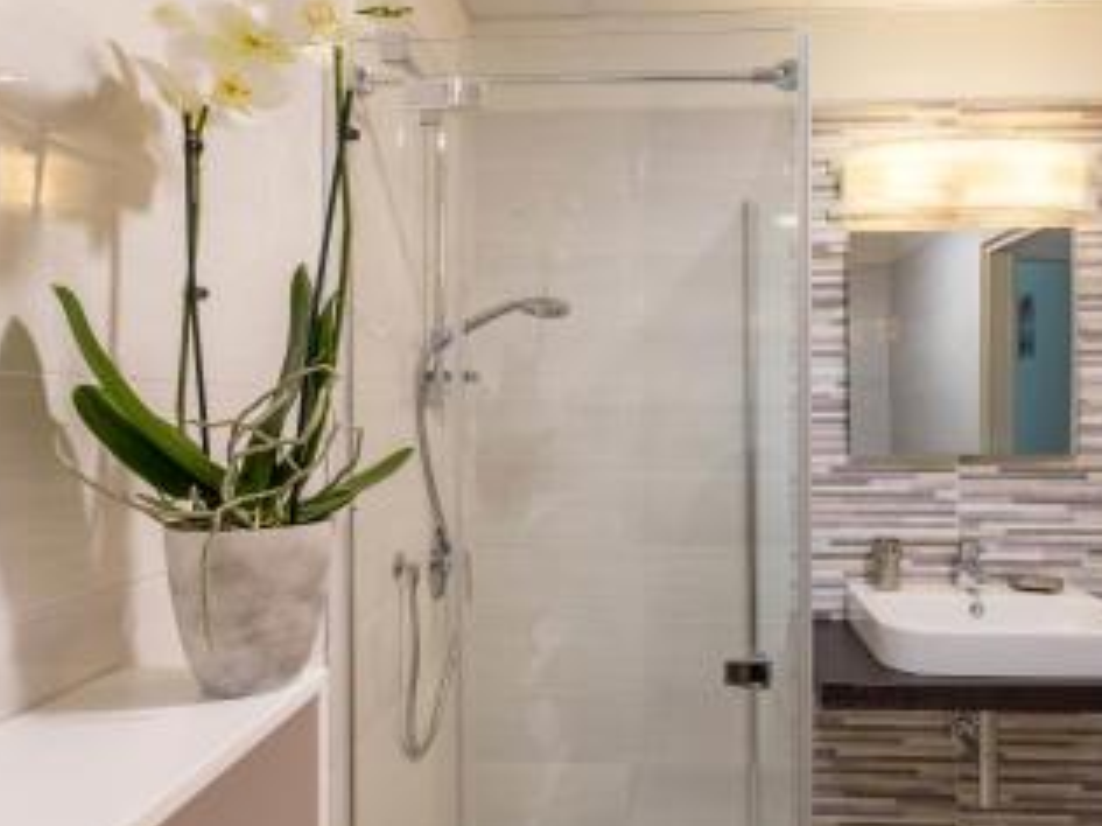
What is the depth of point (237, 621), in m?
0.739
